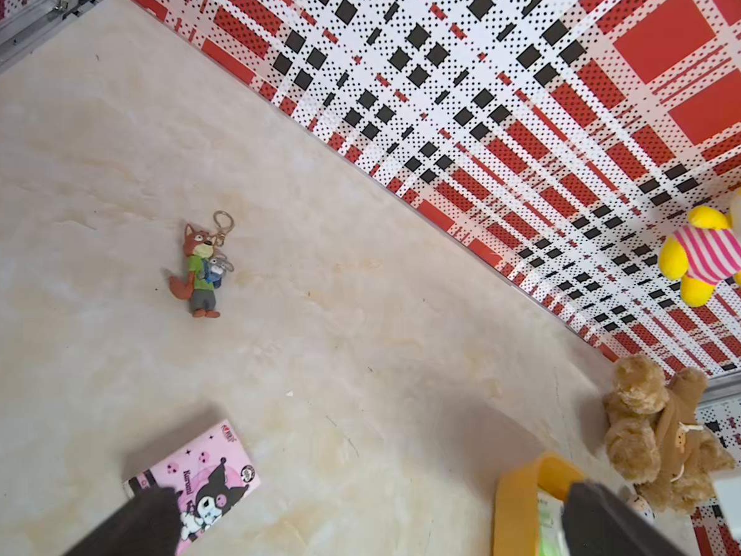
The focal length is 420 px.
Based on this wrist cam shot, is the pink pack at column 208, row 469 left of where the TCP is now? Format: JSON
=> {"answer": true}
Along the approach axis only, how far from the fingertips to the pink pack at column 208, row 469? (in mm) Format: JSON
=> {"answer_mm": 139}
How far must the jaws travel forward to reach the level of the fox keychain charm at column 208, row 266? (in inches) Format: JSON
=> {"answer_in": 10.5}
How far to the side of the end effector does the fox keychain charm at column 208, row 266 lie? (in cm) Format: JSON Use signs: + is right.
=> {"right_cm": -14.1}
